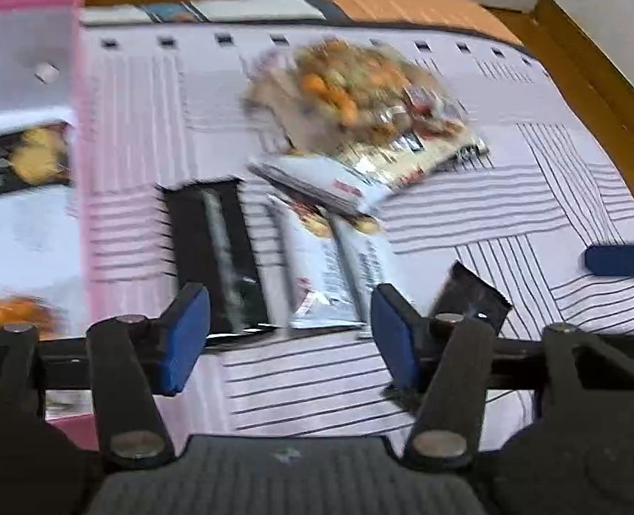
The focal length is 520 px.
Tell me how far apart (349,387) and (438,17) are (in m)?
0.468

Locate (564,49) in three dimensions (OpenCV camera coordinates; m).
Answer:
(0.876, -0.687, 1.555)

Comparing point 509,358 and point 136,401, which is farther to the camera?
point 509,358

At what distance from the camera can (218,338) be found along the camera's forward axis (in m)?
0.296

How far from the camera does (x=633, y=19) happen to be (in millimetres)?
1284

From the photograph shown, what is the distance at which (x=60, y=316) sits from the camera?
0.932 ft

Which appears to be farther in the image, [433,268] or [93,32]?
[93,32]

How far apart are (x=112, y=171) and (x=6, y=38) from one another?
0.410 ft

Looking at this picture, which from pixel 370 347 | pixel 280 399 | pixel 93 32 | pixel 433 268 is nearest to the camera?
pixel 280 399

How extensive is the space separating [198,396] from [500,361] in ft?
0.725

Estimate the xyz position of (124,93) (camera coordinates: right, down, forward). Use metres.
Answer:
(-0.156, -0.131, 0.386)

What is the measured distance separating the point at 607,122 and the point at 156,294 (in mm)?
1560

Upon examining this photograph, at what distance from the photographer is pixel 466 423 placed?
0.230ft

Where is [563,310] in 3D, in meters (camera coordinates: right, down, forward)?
(0.197, 0.048, 0.383)

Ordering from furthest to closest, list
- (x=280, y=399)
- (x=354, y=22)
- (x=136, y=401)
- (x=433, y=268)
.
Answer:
(x=354, y=22) > (x=433, y=268) > (x=280, y=399) > (x=136, y=401)

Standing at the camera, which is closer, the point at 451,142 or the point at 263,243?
the point at 263,243

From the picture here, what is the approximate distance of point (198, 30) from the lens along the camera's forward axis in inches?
17.65

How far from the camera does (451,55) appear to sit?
52.2 centimetres

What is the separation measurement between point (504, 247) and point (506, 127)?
0.146 metres

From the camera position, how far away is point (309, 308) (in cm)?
30.5

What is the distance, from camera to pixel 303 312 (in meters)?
0.303

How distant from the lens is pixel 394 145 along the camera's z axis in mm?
381

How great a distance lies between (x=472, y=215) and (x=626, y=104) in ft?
4.570
